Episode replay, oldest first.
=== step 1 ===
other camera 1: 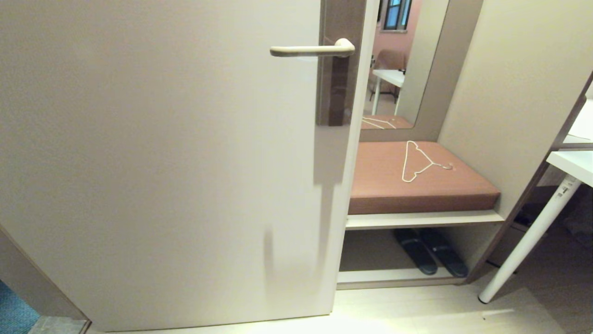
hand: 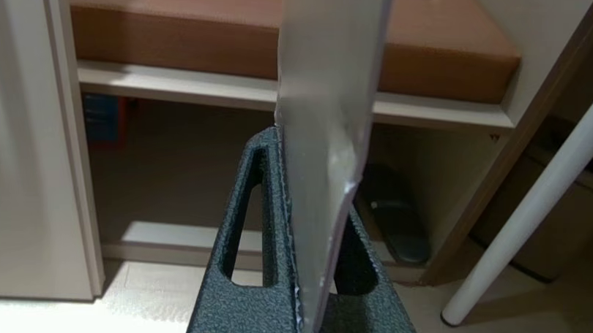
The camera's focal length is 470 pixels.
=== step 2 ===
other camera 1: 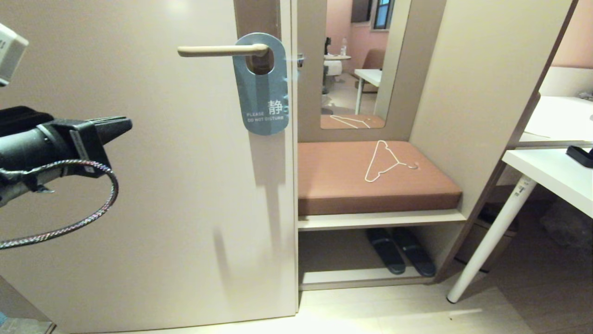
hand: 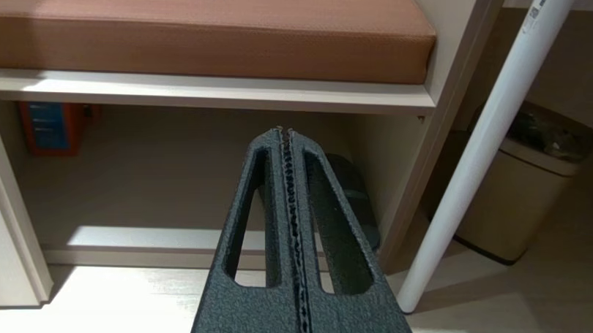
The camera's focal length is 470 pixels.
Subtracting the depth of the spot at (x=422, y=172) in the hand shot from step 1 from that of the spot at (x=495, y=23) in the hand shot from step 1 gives -23.1 centimeters.
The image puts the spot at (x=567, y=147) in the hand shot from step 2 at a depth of 88.8 centimeters.
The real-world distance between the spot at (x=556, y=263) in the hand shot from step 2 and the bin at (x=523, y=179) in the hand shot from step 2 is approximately 28.1 centimeters.
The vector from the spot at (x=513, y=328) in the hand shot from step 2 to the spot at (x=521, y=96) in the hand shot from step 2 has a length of 54.4 centimeters.
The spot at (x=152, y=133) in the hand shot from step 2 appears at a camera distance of 114.0 centimeters.
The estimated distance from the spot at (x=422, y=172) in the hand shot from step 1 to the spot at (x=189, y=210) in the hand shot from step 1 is 50.7 centimeters.
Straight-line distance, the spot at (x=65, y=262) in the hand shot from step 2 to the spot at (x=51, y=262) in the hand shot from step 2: 2.9 centimeters.
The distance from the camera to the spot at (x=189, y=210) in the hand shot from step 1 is 98.4 centimeters.
